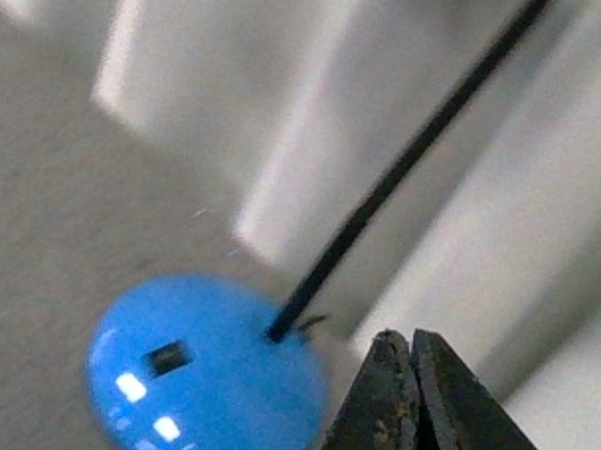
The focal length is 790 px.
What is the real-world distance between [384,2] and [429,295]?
173mm

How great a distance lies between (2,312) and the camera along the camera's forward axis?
1.455 feet

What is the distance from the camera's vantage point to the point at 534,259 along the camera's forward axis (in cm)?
42.4

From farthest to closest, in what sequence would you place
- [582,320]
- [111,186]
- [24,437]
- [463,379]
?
1. [111,186]
2. [582,320]
3. [24,437]
4. [463,379]

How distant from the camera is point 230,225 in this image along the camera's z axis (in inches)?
22.37

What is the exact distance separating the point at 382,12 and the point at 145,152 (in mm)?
236

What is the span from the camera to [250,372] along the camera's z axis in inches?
17.79

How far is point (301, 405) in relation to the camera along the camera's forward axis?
462 millimetres

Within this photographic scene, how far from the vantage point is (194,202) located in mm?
573

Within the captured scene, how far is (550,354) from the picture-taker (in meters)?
0.47

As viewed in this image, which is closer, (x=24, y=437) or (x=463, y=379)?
(x=463, y=379)

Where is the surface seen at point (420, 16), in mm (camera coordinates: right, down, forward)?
(66, -115, 425)

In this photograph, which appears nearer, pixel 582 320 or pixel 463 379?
pixel 463 379

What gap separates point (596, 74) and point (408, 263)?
6.90 inches

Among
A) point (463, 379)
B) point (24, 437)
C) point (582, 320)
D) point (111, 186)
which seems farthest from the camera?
point (111, 186)

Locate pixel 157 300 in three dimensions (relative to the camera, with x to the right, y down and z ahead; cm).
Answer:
(-8.4, 4.4, 46.9)

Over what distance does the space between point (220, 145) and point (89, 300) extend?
18.1cm

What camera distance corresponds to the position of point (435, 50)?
1.426 ft

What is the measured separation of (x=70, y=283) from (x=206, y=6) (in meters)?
0.20

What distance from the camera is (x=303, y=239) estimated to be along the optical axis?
0.54m

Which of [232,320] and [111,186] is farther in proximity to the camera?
[111,186]

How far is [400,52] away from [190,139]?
22.1 centimetres

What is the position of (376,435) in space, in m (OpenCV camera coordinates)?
(0.008, 0.021, 0.079)
